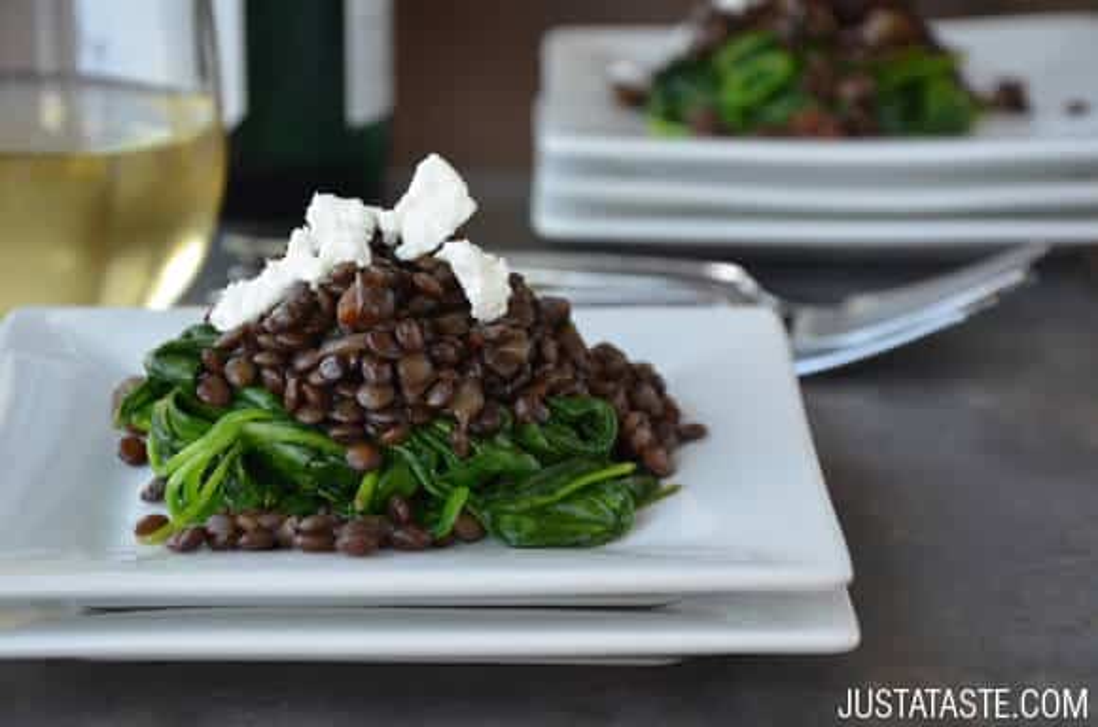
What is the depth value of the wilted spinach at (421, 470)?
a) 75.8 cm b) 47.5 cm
b) 47.5 cm
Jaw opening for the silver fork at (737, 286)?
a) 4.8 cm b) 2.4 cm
b) 2.4 cm
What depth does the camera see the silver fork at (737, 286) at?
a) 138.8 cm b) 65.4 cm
b) 65.4 cm
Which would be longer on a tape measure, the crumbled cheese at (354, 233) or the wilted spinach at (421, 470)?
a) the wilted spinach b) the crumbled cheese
a) the wilted spinach
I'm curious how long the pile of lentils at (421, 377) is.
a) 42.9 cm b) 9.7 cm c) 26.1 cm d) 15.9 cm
b) 9.7 cm
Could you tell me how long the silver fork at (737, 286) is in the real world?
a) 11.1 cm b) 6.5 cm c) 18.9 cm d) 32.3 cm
c) 18.9 cm
